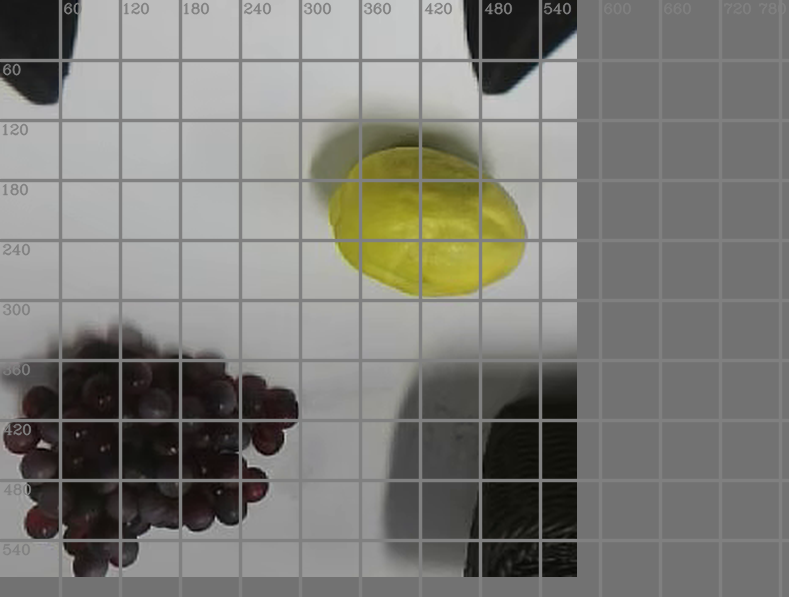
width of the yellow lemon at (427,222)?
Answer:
8.8 cm
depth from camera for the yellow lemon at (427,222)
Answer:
36.4 cm
